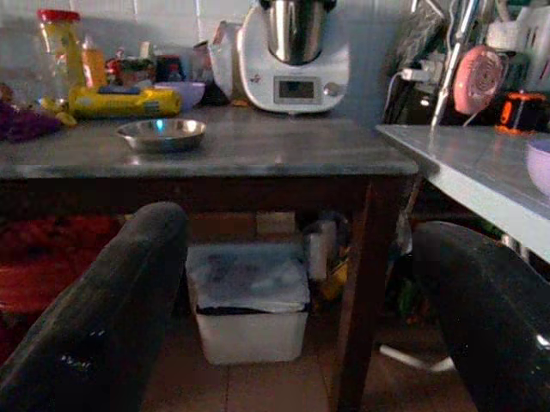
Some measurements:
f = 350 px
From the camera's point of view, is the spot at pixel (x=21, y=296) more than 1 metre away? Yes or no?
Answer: no
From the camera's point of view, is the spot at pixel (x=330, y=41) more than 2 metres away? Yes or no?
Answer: no
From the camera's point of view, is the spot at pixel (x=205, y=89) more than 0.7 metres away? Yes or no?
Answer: yes
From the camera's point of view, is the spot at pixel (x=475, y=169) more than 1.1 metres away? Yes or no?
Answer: no
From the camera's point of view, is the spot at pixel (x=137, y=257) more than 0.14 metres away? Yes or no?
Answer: no
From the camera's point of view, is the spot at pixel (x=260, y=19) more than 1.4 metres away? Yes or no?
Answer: no
